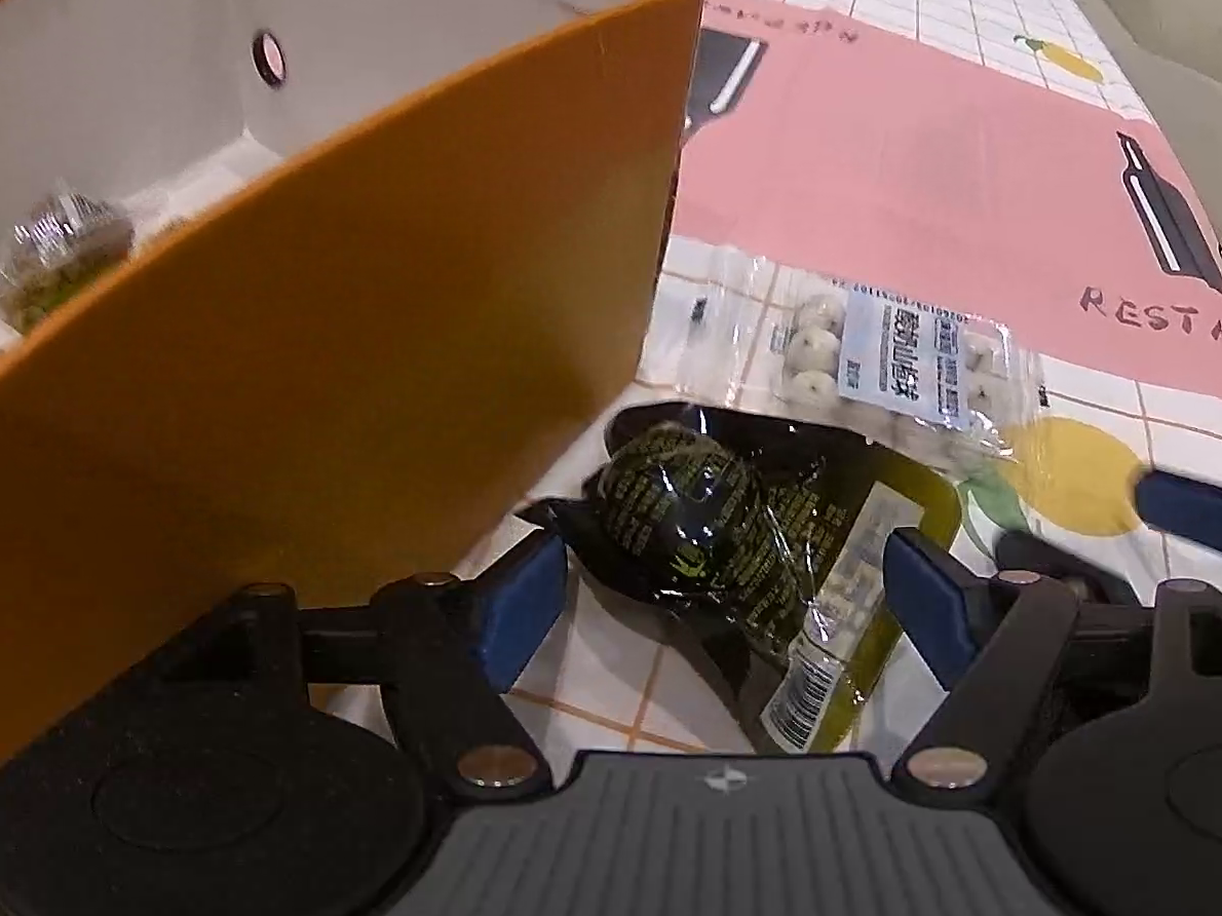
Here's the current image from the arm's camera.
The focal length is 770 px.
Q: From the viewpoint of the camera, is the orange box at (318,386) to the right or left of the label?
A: left
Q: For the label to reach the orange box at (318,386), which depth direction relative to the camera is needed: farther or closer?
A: closer
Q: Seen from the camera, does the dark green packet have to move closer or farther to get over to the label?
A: farther
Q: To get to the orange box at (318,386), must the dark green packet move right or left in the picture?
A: left
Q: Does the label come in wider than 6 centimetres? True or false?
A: false
